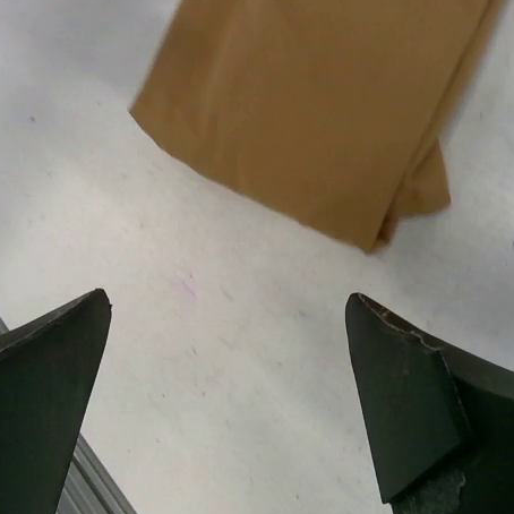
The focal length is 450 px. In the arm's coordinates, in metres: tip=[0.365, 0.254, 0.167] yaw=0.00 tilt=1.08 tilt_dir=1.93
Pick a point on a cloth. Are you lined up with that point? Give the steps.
Cloth: pixel (306, 92)
Spot straight below the gripper: (362, 300)
Error right in the picture ≈ -0.016 m
Error up in the picture ≈ 0.118 m
Picture right, in the arm's axes = (cos(yaw), sin(yaw)) = (cos(0.00), sin(0.00)) = (1.000, 0.000)
Picture up, in the arm's axes = (-sin(yaw), cos(yaw)) = (0.000, 1.000)
Move = error right × picture right + error up × picture up = -0.016 × (1.000, 0.000) + 0.118 × (0.000, 1.000) = (-0.016, 0.118) m
New position = tip + move = (0.365, 0.254) + (-0.016, 0.118) = (0.349, 0.372) m
Length of the move = √((-0.016)² + 0.118²) = 0.119 m
Lined up (within 0.02 m)? 0.119 ≥ 0.02, so no
